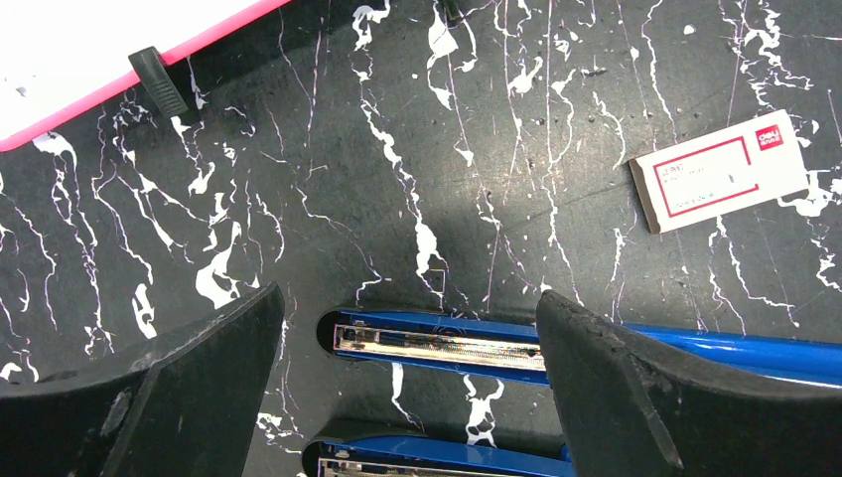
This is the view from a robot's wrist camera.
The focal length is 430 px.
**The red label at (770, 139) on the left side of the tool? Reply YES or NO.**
NO.

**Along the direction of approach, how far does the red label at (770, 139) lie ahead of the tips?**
8.1 centimetres.

